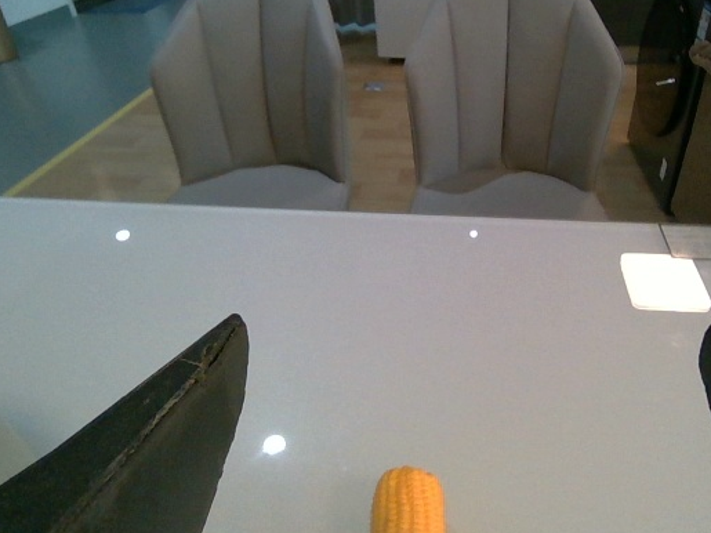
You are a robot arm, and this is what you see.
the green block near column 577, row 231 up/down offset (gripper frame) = not in the image
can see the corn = true
